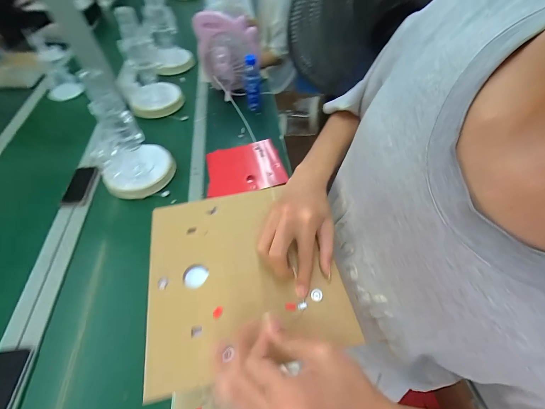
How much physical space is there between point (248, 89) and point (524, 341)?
1.02 metres

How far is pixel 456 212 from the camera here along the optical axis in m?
0.16

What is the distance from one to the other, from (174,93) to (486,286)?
4.044ft

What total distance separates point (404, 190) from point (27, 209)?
138.1 cm

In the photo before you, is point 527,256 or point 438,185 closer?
point 527,256

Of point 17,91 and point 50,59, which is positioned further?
point 50,59

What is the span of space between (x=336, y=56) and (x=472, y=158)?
0.65m

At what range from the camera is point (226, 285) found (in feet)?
0.97

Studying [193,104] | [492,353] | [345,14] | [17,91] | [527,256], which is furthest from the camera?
[17,91]

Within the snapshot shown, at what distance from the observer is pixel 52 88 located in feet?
4.01

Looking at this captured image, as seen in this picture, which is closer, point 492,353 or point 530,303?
point 530,303

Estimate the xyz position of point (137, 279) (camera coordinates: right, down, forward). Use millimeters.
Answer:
(-458, 253, 844)

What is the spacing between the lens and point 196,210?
0.35m

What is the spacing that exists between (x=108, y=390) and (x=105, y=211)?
1.780ft

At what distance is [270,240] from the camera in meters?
0.27

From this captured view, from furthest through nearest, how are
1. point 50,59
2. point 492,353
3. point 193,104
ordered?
point 50,59
point 193,104
point 492,353

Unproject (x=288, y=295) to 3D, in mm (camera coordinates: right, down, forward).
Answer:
(19, 103, 282)

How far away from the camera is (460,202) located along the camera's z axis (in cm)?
15.8

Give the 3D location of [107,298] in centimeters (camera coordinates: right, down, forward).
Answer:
(-53.2, 30.4, 80.3)

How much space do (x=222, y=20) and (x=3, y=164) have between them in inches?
39.28

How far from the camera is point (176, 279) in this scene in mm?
303

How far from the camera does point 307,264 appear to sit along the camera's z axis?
11.09 inches

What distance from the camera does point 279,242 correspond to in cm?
27.0
